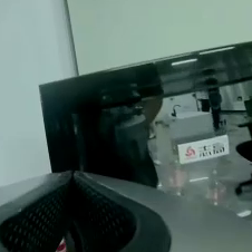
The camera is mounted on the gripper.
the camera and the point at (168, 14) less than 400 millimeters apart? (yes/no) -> No
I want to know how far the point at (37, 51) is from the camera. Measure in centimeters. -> 74 centimeters
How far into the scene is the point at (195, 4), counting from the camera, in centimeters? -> 85 centimeters
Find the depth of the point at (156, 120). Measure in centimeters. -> 20 centimeters
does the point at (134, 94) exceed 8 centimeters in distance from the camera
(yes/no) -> Yes
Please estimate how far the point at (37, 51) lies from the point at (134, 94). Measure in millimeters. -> 804 millimeters
